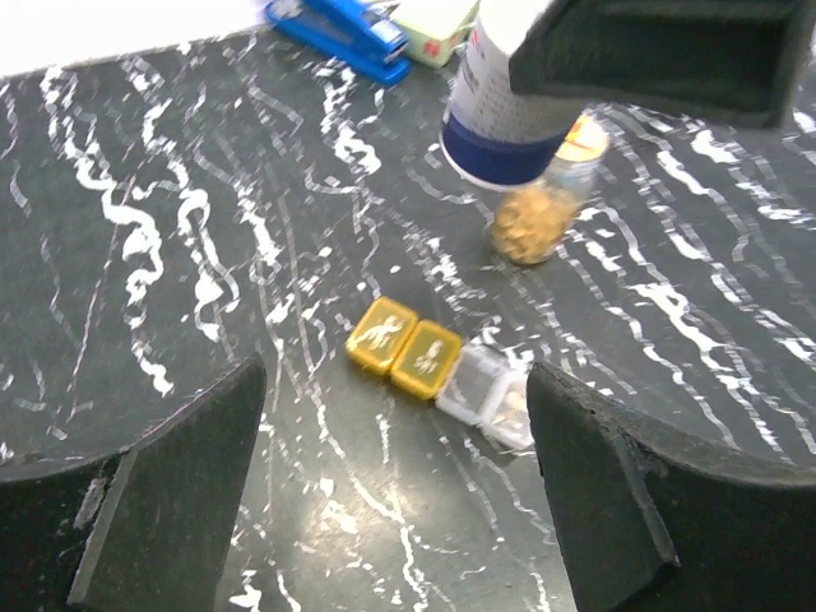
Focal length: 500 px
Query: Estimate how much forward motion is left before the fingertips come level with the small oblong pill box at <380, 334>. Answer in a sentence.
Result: Measured along the approach axis, the fingertips are short of the small oblong pill box at <380, 334> by 91 millimetres.
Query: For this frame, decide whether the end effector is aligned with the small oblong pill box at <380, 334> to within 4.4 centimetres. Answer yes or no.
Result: no
